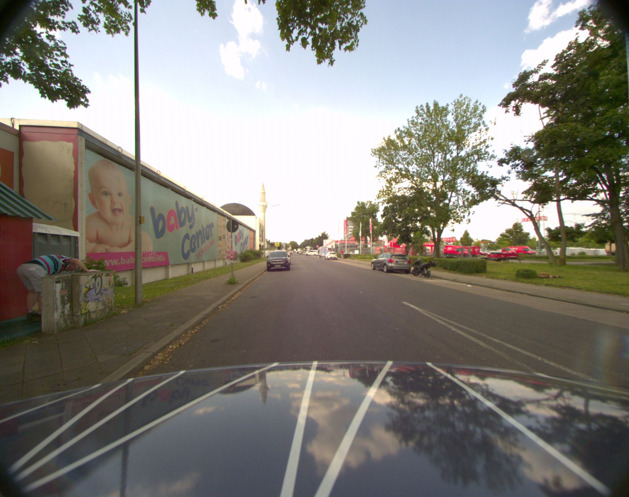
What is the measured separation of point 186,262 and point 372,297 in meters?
18.3

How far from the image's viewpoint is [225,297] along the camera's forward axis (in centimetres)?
789

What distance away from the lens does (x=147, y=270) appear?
15138 millimetres

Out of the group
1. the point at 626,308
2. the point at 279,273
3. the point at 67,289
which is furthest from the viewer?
the point at 279,273

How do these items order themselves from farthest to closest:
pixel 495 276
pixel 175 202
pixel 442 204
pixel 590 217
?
pixel 442 204 > pixel 590 217 > pixel 175 202 > pixel 495 276

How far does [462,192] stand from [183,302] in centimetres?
3132

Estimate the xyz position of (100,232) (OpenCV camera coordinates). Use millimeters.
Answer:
(-10843, -905, 11118)

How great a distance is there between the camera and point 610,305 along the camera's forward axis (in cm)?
674

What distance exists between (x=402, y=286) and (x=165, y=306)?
923cm

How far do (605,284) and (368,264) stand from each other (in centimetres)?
1773

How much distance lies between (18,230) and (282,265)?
12.9m

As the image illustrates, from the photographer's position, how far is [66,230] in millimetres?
9544

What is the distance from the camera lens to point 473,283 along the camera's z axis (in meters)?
11.3

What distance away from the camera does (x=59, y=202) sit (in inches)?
375

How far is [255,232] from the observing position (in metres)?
58.4

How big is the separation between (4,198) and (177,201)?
1498cm

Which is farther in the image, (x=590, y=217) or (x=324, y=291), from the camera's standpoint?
(x=590, y=217)

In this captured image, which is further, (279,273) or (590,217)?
(590,217)

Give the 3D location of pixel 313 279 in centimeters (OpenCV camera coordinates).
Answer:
(-11, 163, 1253)

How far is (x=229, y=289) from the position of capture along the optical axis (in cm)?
931

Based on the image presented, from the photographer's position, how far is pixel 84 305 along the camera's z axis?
170 inches

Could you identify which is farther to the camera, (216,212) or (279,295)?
(216,212)

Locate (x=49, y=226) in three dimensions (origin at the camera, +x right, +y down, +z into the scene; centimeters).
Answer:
(-591, -53, 491)
